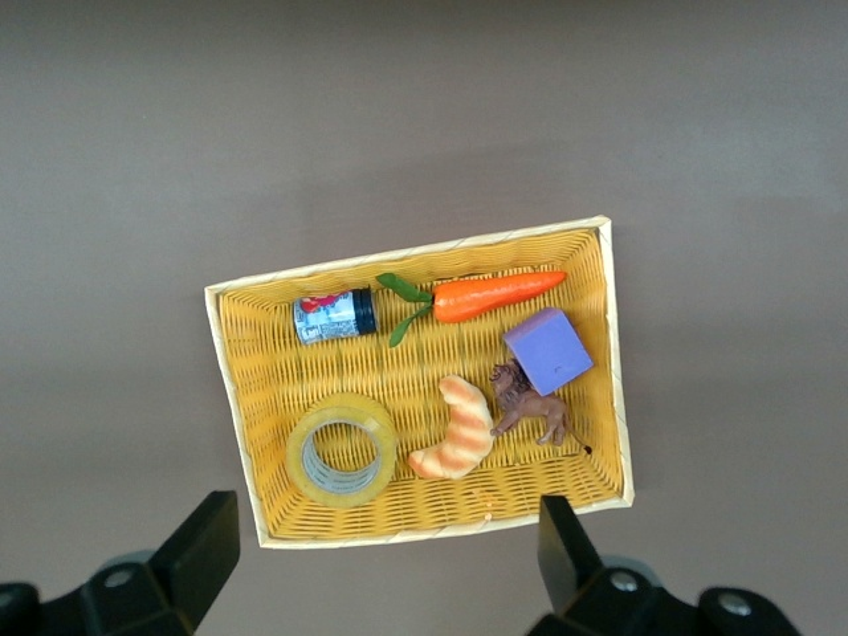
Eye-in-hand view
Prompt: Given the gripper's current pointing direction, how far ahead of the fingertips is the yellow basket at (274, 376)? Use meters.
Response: 0.393

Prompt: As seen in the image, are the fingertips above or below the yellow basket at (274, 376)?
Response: below

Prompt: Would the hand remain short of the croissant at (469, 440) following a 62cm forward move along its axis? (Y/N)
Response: N

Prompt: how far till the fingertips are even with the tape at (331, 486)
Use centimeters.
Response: 37.1

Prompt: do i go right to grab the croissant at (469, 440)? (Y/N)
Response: Y

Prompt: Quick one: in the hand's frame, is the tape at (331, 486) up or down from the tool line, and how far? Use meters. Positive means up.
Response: -0.164

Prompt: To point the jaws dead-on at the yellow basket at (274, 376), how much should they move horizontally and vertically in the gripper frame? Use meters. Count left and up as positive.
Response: (+0.151, -0.048)

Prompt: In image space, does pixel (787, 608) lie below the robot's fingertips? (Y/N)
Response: Y

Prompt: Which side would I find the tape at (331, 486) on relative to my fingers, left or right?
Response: left

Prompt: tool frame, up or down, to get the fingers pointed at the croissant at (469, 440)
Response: down

